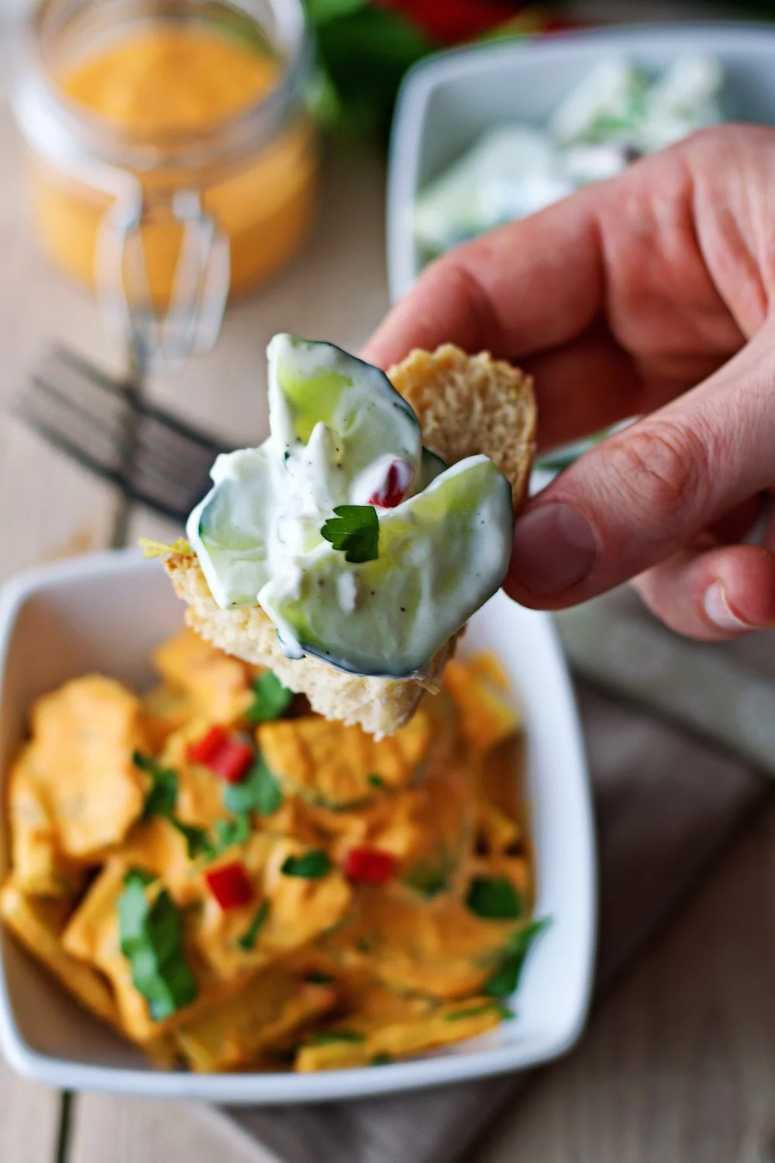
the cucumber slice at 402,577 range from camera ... 27.6cm.
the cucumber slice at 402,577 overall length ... 3.7cm.
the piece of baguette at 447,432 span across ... 4.8cm.
